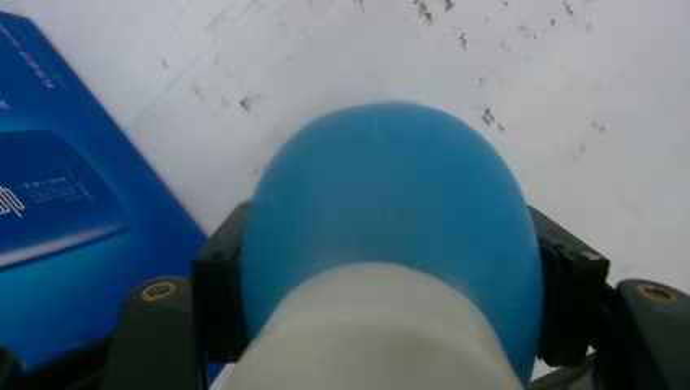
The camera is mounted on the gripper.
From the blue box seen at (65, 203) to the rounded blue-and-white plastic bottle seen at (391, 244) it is 6.9 inches.
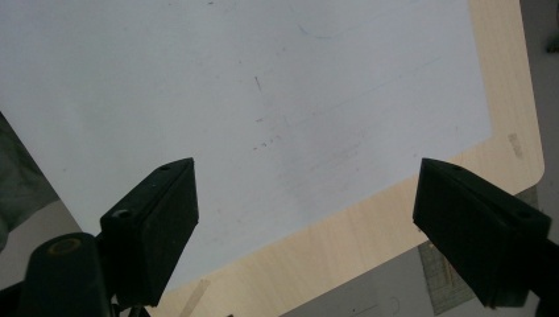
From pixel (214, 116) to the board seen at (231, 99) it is 1.0 inches.
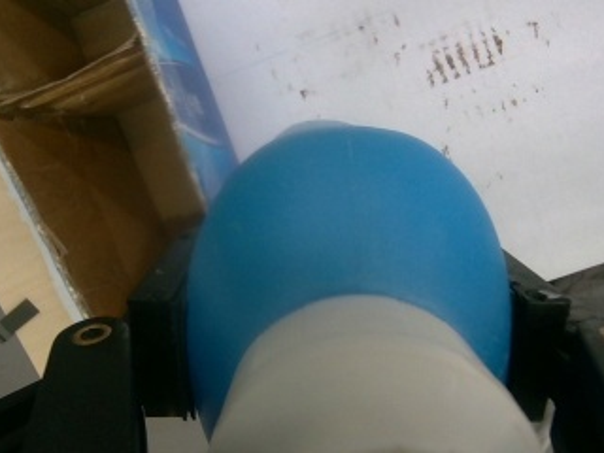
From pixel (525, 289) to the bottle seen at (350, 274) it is 1.5 inches.
